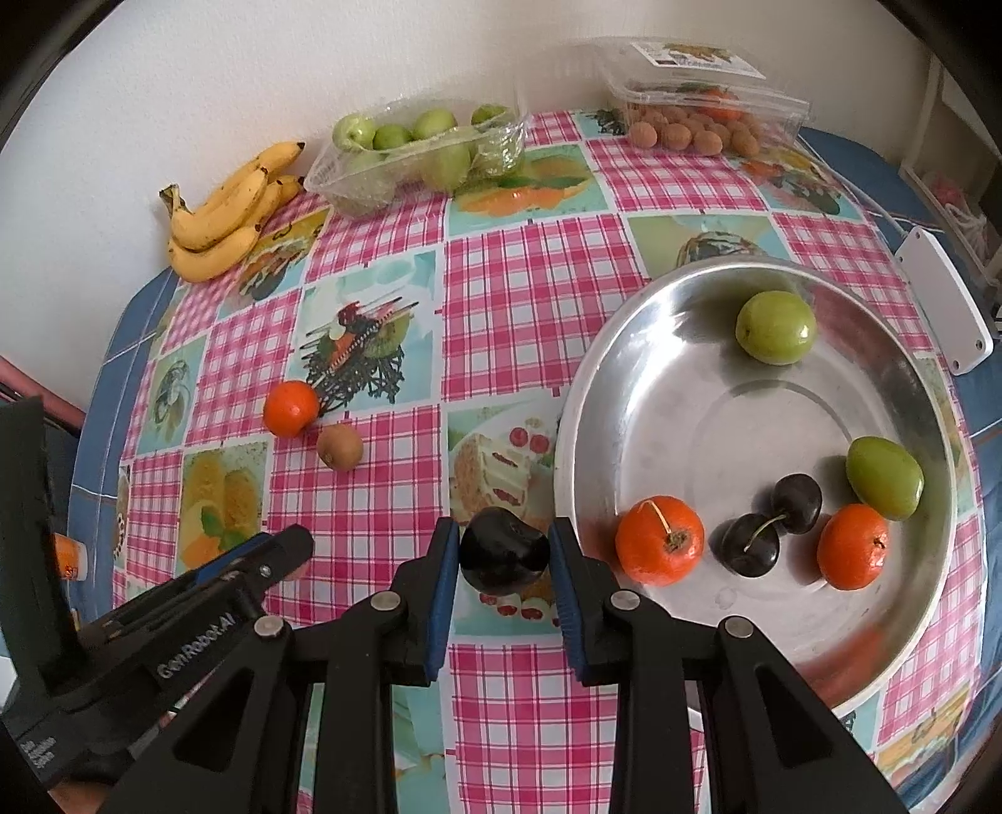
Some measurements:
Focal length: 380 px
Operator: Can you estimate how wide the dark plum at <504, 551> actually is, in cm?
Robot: 2.7
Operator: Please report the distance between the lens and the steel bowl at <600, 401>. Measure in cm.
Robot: 16.2
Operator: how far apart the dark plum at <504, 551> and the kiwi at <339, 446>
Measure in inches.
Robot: 4.6
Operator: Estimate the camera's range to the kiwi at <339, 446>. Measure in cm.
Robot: 18.6
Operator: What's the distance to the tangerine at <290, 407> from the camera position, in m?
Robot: 0.195
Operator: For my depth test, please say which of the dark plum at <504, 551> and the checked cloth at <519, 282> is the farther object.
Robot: checked cloth
